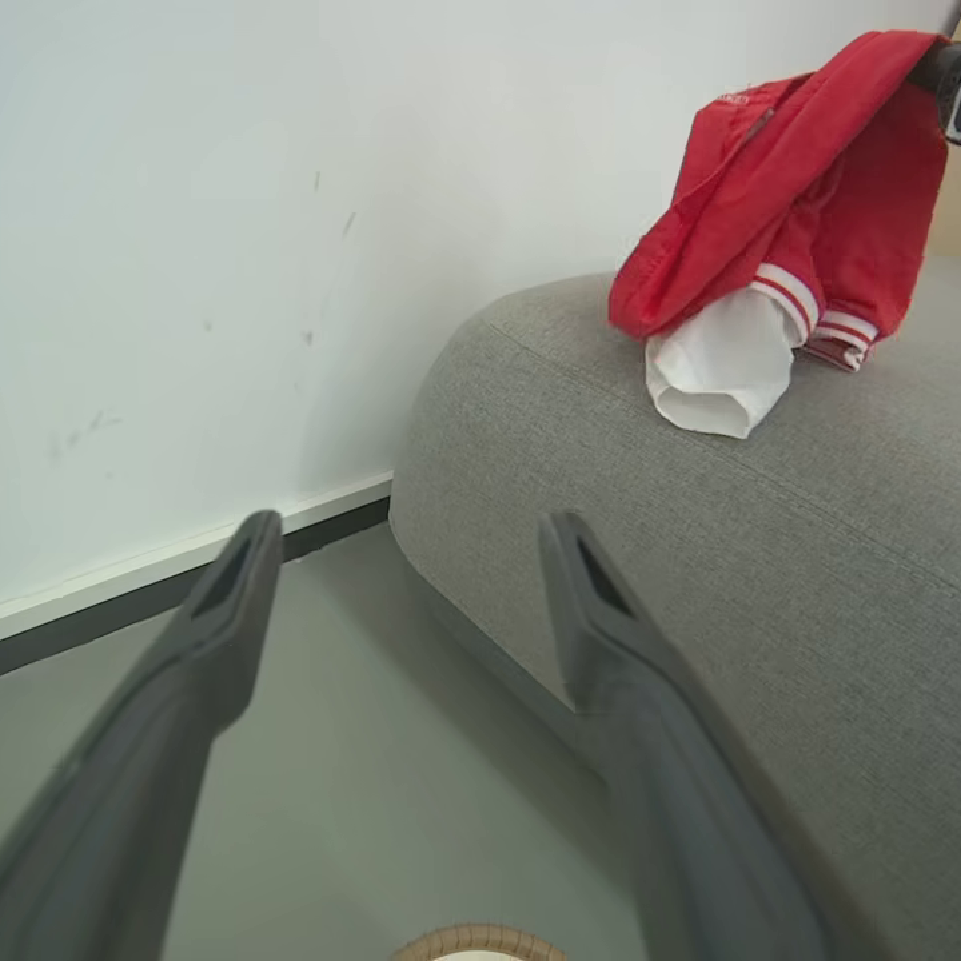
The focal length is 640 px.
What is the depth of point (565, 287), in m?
0.498
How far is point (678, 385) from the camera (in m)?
0.375
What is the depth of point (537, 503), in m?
0.433
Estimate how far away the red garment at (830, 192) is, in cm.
35.8
